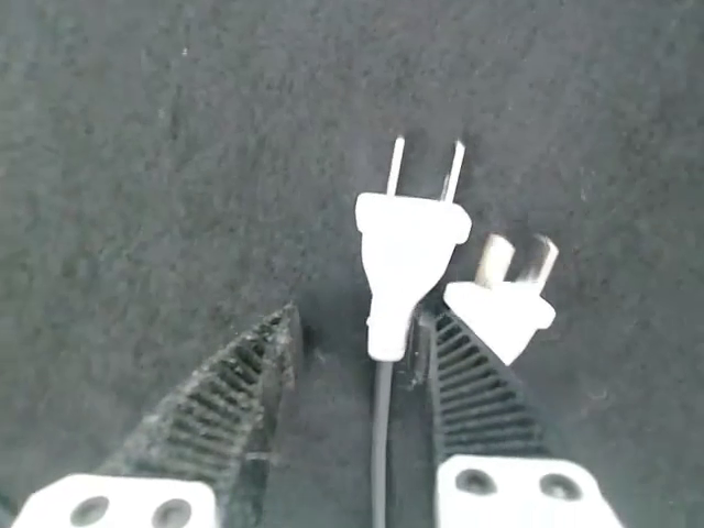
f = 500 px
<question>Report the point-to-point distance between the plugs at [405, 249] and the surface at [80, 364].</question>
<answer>3.4 inches</answer>
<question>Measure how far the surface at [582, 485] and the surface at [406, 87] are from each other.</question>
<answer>3.2 inches</answer>
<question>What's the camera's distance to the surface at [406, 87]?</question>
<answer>4.2 inches</answer>
